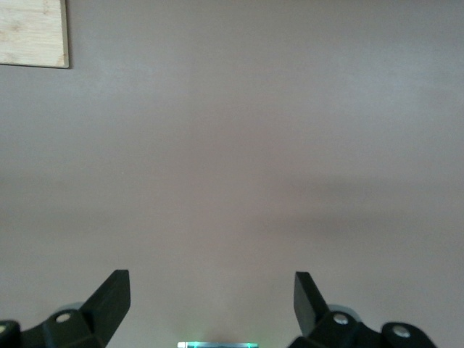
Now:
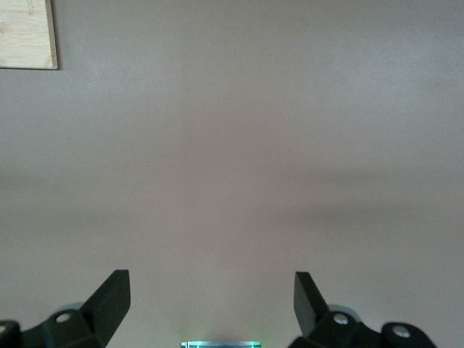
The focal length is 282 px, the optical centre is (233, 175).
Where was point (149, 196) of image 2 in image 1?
[153, 195]
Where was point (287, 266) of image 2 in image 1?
[287, 269]
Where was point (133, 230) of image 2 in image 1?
[136, 228]
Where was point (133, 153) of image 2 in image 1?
[139, 152]
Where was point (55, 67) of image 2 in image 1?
[66, 66]
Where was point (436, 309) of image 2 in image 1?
[431, 315]
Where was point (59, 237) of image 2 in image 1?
[61, 234]
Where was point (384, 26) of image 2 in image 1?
[387, 37]
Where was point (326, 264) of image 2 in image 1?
[325, 268]
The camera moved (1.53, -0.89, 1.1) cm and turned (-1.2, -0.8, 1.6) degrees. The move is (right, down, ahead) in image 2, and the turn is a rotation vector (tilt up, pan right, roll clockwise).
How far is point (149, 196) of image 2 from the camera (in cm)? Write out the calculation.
Match in image 1: (153, 195)
Lens distortion: small
Without the rotation = (153, 195) rotated by (1.2, 0.8, -1.6) degrees = (158, 191)
Parallax in x = 158 - 149 = 9 px, too small to triangulate
Depth by eye ~ 58.7 cm
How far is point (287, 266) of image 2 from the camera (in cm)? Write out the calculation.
Match in image 1: (287, 269)
Lens distortion: small
Without the rotation = (287, 269) rotated by (1.2, 0.8, -1.6) degrees = (293, 261)
Parallax in x = 293 - 287 = 6 px, too small to triangulate
Depth by eye ~ 63.1 cm
